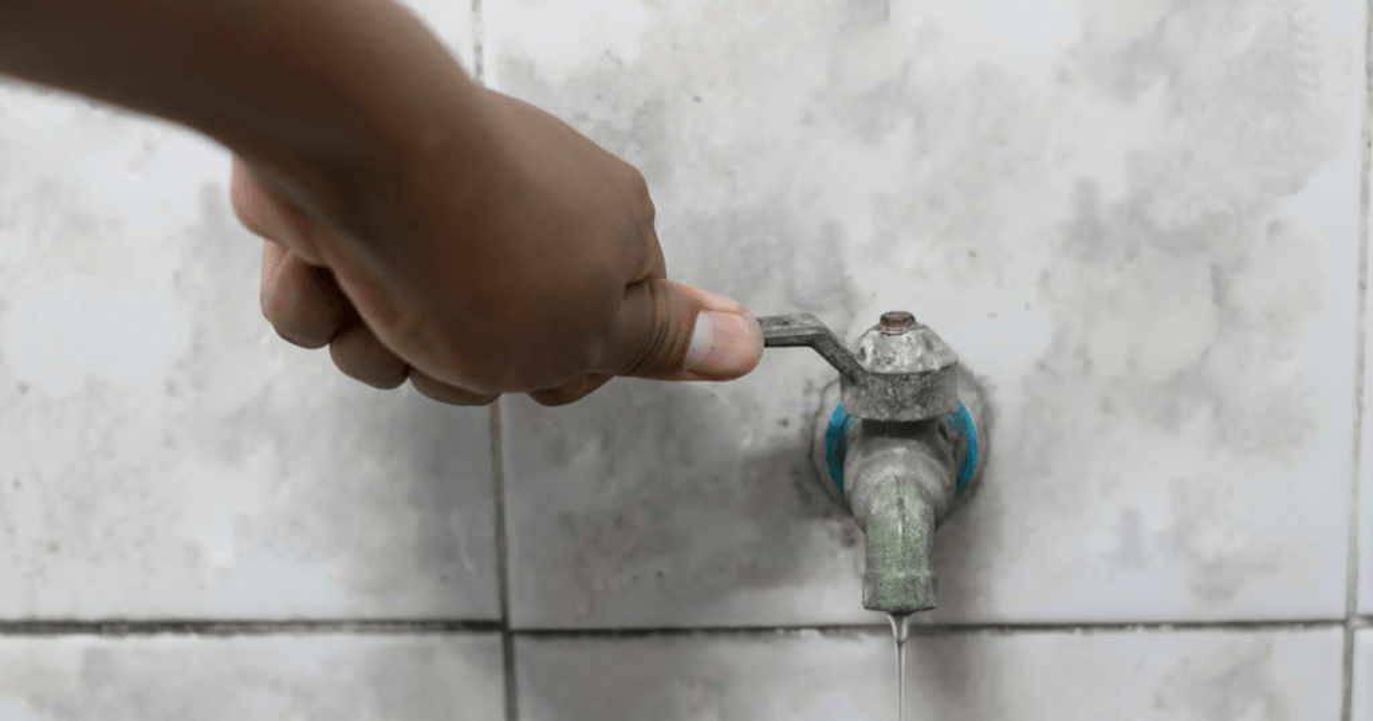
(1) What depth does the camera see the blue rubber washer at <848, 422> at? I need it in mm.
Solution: Roughly 329 millimeters from the viewpoint.
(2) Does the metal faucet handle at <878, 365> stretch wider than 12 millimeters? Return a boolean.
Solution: true
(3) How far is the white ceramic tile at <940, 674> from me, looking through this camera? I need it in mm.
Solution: It's roughly 344 millimeters from the lens.
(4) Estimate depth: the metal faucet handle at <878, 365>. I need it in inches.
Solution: It's about 11.7 inches away.
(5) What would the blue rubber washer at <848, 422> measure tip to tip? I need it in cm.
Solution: Estimated 3.7 centimeters.
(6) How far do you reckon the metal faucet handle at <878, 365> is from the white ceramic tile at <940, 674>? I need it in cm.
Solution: Just about 9.4 centimeters.
